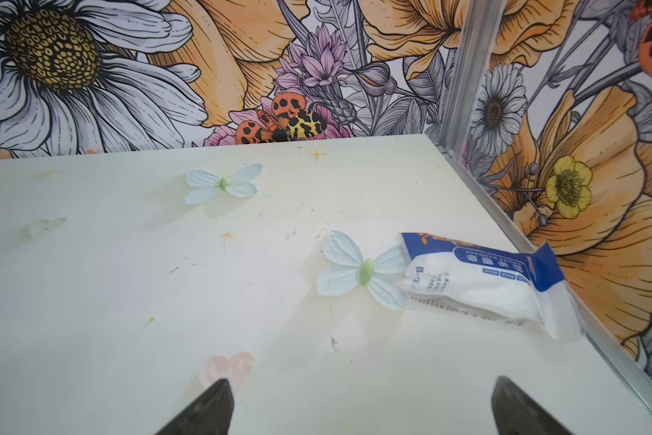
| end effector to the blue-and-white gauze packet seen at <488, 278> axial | 10.8 cm |
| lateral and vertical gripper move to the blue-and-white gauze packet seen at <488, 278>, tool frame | right: 9.8 cm, down: 2.9 cm |
